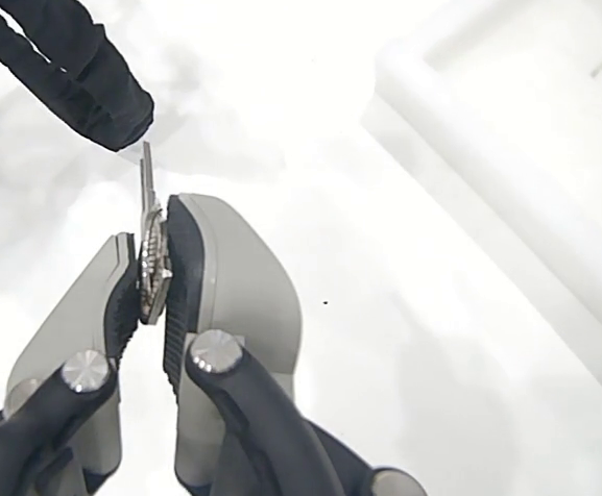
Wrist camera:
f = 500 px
**Question:** whats closer to the camera the spot at pixel (105, 400) or the spot at pixel (418, 459)
Answer in a sentence.
**Answer:** Between the spot at pixel (105, 400) and the spot at pixel (418, 459), the one more in the foreground is the spot at pixel (105, 400).

**Question:** Judge whether the spot at pixel (56, 238) lies more than 70 centimeters away from the camera. True or false?
**Answer:** False.

**Question:** What is the depth value of the spot at pixel (487, 200) in cm? Answer in a sentence.
**Answer:** The distance from the camera to the spot at pixel (487, 200) comes out to 34.9 centimeters.

**Question:** distance camera the spot at pixel (543, 418)
Use cm. Answer in a sentence.
**Answer:** The z-distance from the camera to the spot at pixel (543, 418) is 33.8 centimeters.

**Question:** From this vantage point, how far off is the spot at pixel (490, 84) in cm? Answer in a sentence.
**Answer:** The estimated depth of the spot at pixel (490, 84) from the camera is 36.0 centimeters.

**Question:** Give the depth of the spot at pixel (290, 265) relative to the camera. Use cm. Answer in a sentence.
**Answer:** The spot at pixel (290, 265) is at a depth of 37.3 centimeters.

